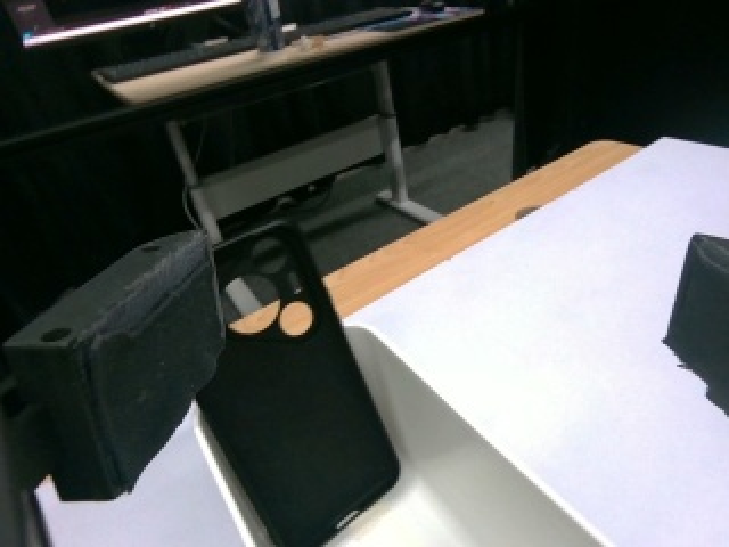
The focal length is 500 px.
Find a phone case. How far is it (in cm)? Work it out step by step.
Pixel: (290, 415)
Edges: (205, 422), (354, 359)
Apparent size = sqrt((354 - 205)^2 + (422 - 359)^2) = 162 px
Physical size: about 7.8 cm
Distance = focal length * physical size / apparent size = 500 * 7.8 / 162 = 24.1 cm
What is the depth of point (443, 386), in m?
0.351
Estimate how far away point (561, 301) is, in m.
0.411
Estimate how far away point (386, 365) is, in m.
0.262
